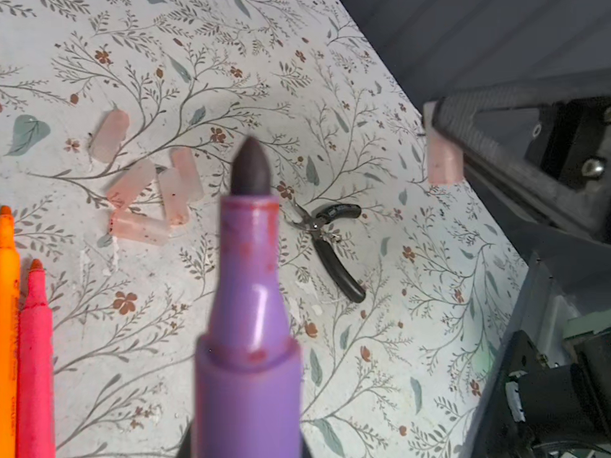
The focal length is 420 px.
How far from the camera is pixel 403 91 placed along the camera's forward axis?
70.6 centimetres

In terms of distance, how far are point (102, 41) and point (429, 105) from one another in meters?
0.25

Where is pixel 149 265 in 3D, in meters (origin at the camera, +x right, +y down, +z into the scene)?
(-0.097, 0.021, 0.248)

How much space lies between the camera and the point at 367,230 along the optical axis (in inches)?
16.67

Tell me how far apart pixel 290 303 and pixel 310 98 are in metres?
0.24

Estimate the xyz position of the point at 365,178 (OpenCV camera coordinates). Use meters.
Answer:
(0.061, -0.052, 0.464)

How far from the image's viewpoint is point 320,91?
484 mm

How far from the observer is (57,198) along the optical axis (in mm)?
223

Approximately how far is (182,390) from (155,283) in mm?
59

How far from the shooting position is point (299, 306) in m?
0.32

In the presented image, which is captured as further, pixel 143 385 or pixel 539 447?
pixel 539 447

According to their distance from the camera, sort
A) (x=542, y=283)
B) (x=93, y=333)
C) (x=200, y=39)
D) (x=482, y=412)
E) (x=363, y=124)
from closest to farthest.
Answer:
(x=93, y=333), (x=200, y=39), (x=482, y=412), (x=363, y=124), (x=542, y=283)

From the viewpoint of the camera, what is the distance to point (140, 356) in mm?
222

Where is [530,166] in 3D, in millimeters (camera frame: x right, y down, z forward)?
(88, -24, 184)

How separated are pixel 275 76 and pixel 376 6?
0.34 meters

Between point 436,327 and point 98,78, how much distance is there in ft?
1.19

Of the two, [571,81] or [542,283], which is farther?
[542,283]

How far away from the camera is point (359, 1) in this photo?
0.69 meters

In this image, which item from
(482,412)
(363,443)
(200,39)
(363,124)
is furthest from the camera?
(363,124)

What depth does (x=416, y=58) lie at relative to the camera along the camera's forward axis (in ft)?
2.23

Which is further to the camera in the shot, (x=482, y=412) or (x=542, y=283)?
(x=542, y=283)

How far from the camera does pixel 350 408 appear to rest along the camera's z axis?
31.2 cm

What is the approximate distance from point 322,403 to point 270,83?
28.5 centimetres
